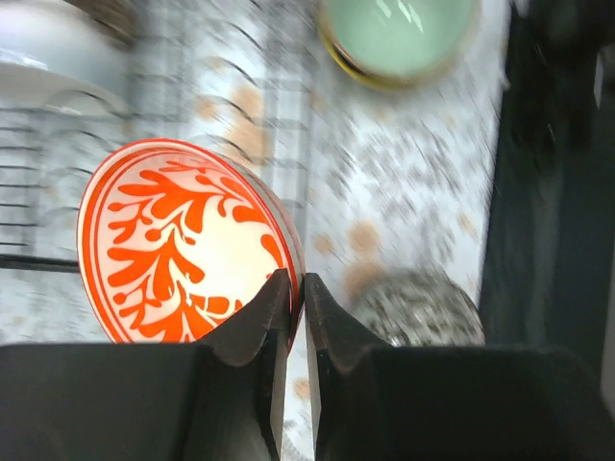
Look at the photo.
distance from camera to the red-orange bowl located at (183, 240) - 0.184 m
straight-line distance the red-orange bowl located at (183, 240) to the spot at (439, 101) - 0.294 m
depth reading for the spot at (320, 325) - 0.092 m
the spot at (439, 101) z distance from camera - 0.362 m
